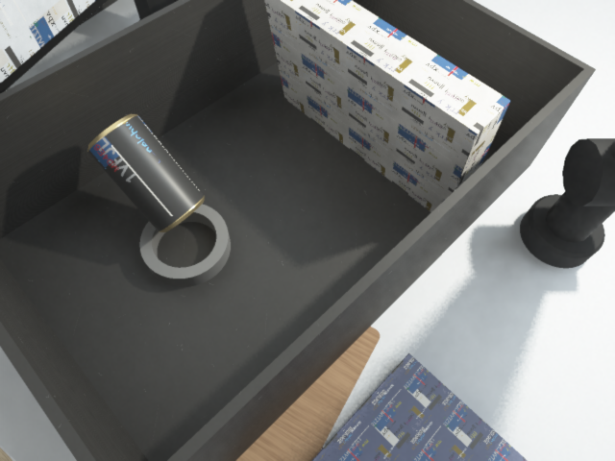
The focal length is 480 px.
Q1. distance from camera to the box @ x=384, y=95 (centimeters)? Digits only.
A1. 50.8

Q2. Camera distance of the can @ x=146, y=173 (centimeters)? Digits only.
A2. 50.7

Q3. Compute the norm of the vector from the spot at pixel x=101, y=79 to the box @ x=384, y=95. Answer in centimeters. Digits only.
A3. 32.1

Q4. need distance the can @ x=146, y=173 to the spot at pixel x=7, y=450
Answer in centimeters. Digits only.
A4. 30.8

